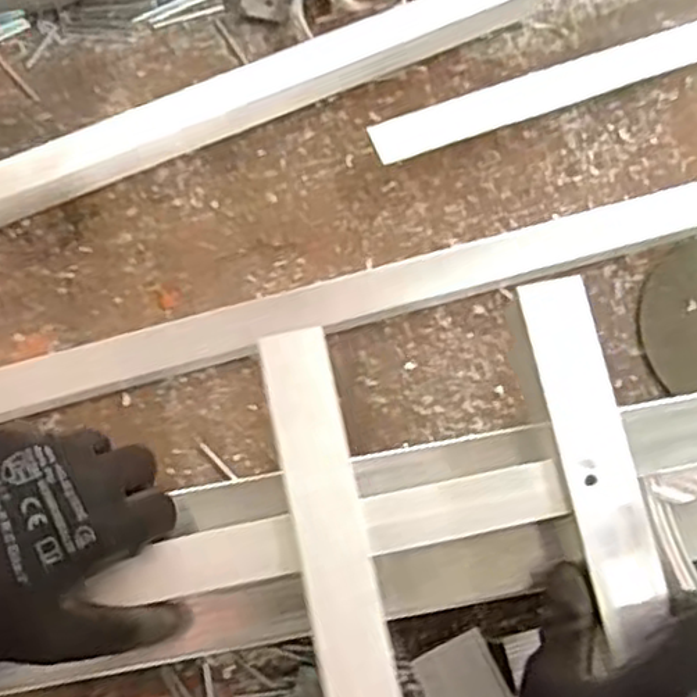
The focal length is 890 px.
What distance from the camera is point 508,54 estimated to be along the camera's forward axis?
0.60 m

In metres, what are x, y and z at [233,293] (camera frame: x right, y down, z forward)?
(-0.070, -0.033, 0.540)

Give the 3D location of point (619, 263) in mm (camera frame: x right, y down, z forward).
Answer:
(167, -52, 549)

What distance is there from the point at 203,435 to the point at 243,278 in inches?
3.91

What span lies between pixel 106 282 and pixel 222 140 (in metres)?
0.12

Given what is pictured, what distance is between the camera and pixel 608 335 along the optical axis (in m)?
0.54

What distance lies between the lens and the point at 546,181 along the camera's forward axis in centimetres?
56.7

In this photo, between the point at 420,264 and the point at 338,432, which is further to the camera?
the point at 420,264

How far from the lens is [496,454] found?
425mm

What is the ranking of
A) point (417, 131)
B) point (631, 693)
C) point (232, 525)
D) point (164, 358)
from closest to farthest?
1. point (631, 693)
2. point (232, 525)
3. point (164, 358)
4. point (417, 131)

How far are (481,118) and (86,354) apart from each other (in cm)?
28.0

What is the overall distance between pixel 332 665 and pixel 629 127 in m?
0.39

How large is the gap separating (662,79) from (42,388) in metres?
0.43

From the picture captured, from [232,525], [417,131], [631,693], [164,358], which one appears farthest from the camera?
[417,131]

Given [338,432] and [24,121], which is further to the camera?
[24,121]

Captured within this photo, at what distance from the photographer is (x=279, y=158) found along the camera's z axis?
0.57m

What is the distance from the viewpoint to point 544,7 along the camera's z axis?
607 mm

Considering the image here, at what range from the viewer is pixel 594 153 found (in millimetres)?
572

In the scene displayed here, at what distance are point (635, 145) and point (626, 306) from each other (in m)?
0.11

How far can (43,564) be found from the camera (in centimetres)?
34.6

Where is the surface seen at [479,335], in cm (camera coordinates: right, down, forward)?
(7.9, -0.8, 53.6)

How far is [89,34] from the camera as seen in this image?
0.60m

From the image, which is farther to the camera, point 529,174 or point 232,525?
point 529,174
